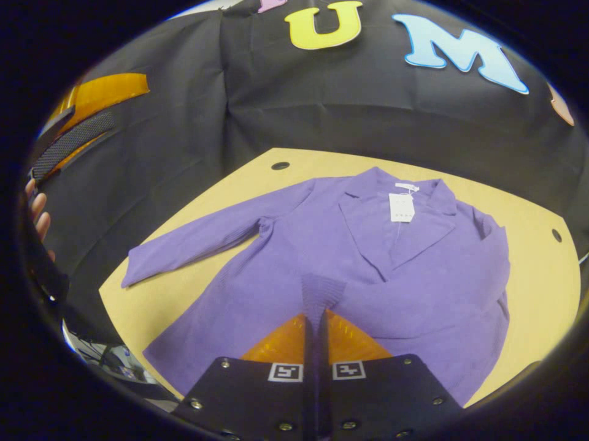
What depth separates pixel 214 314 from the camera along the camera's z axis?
0.208 meters

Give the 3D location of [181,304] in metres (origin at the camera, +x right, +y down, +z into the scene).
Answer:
(-0.170, 0.137, 0.232)

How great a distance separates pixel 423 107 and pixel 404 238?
40.2 cm

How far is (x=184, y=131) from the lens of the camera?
73.6 cm

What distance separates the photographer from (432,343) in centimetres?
12.5

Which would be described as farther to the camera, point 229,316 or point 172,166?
point 172,166

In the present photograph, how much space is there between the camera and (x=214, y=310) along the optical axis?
212 mm

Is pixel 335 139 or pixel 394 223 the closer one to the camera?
pixel 394 223

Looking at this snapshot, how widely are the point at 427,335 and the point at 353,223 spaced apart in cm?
21.5

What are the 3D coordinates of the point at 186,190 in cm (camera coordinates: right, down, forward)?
(-54.9, -17.5, 88.6)

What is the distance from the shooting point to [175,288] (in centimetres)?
25.7

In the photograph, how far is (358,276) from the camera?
0.226 m

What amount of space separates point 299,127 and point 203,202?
17.28 inches

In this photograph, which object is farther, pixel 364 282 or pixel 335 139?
pixel 335 139

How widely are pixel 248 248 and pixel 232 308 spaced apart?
0.104 m

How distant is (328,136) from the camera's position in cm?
58.3

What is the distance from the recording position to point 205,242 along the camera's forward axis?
0.306 m

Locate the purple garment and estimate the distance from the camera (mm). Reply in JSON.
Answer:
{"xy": [350, 263], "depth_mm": 244}
